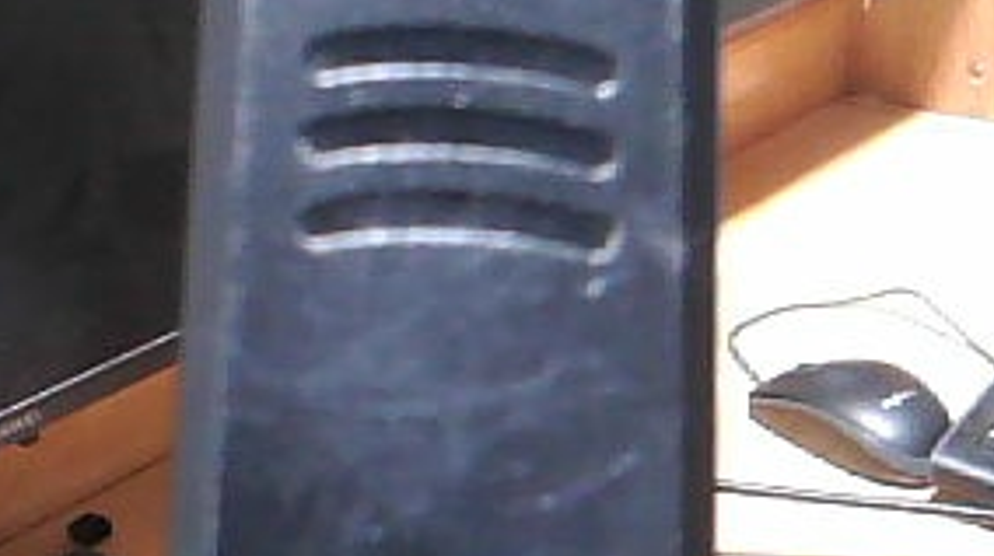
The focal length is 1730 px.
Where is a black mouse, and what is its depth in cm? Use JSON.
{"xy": [859, 414], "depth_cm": 80.4}
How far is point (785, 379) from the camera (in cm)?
83.9
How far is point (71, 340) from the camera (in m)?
0.603
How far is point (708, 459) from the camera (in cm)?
9.7
